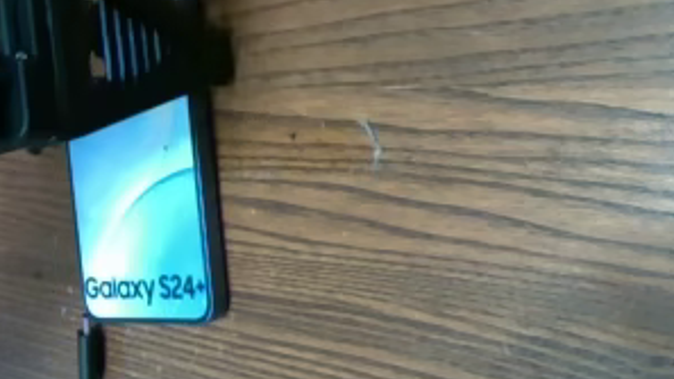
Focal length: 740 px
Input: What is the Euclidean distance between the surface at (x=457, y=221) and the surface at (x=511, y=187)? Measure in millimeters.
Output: 21 mm
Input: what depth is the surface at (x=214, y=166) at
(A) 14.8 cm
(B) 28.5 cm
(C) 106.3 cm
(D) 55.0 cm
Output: B
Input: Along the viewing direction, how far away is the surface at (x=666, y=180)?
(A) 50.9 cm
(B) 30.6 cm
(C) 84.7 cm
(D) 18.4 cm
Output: D
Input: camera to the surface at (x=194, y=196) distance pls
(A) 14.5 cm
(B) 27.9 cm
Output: B
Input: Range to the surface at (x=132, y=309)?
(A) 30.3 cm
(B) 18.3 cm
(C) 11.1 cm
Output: A
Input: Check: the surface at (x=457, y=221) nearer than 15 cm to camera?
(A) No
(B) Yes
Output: A
